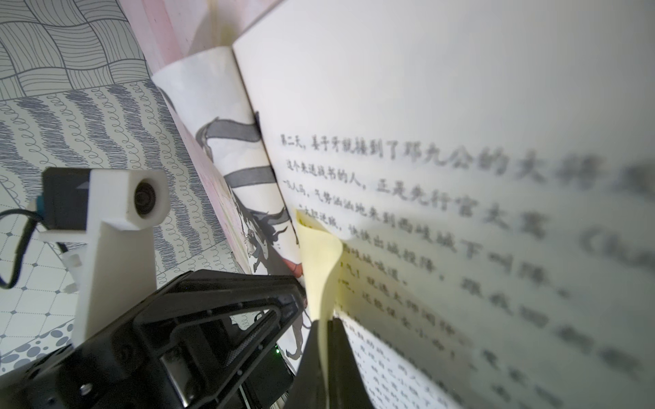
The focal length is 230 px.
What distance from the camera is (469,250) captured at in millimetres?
49

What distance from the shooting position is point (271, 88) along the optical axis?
0.082m

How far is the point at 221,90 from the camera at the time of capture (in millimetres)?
93

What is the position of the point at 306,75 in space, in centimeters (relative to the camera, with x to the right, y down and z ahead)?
(-0.5, -3.3, 6.4)

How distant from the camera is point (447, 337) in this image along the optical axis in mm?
66

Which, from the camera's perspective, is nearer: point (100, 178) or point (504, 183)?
point (504, 183)

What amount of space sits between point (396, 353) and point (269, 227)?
0.083 meters

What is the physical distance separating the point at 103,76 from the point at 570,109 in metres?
0.594

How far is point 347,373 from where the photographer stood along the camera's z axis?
6.6 cm

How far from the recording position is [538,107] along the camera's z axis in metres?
0.033

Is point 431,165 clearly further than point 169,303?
No

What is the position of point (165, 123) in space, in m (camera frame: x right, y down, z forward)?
(-0.324, -0.146, 0.467)

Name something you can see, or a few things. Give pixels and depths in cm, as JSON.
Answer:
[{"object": "yellow sticky note", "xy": [319, 270], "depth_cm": 10.1}, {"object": "open book", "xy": [442, 123], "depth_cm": 4.3}]

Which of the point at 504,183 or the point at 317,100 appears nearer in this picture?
the point at 504,183

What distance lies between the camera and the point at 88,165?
41.1 centimetres

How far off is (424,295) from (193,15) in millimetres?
162

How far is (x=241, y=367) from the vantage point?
133 millimetres

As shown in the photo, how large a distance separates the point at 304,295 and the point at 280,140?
91mm
